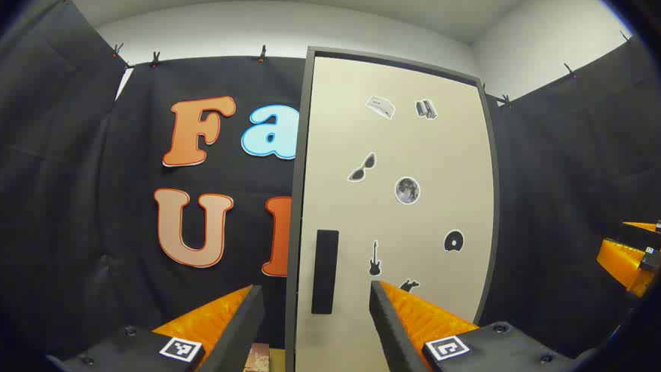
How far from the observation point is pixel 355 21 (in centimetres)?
150.1

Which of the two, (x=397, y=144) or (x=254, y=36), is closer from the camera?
(x=397, y=144)

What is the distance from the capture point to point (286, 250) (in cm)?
76.1

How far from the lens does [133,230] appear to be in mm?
697

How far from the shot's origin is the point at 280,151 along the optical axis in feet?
2.785

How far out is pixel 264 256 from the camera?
758 mm

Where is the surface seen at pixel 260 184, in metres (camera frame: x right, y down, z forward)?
(-0.239, -0.005, 0.799)

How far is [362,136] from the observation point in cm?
38.7

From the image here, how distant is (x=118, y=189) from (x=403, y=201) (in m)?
0.997

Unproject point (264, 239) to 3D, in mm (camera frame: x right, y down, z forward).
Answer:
(-217, 205, 765)

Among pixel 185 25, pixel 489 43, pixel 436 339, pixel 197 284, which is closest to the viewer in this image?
pixel 436 339

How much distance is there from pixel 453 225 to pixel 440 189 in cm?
7.8

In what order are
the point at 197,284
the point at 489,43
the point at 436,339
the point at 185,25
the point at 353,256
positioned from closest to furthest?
1. the point at 436,339
2. the point at 353,256
3. the point at 197,284
4. the point at 185,25
5. the point at 489,43

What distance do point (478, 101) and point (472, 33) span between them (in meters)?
2.091

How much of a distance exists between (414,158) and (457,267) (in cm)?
24.3

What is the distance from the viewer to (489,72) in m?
1.541

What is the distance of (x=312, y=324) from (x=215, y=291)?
56.3cm

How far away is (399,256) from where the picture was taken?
370 mm

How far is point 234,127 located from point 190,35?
117.2 centimetres

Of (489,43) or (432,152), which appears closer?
(432,152)

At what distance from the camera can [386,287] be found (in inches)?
5.46

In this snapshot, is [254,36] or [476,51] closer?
[254,36]

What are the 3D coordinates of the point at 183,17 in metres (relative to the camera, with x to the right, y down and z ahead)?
(-1.110, -1.471, 1.143)
